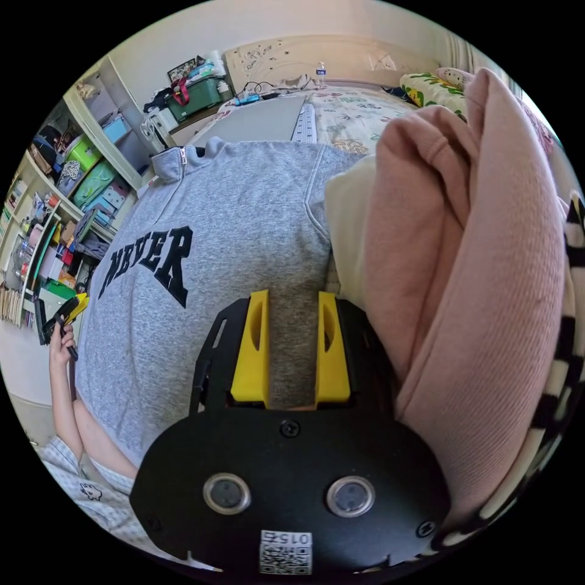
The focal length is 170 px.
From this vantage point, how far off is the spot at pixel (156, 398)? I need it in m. Roughly 0.166 m.
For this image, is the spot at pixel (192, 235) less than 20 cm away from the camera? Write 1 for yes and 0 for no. 0
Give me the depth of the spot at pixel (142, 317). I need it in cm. Close to 20.8 cm.
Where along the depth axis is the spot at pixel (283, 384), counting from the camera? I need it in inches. About 6.7 in from the camera.
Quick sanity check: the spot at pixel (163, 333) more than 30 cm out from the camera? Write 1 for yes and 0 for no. 0
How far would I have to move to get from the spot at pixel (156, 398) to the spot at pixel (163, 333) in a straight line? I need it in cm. Straight line: 9.2 cm.
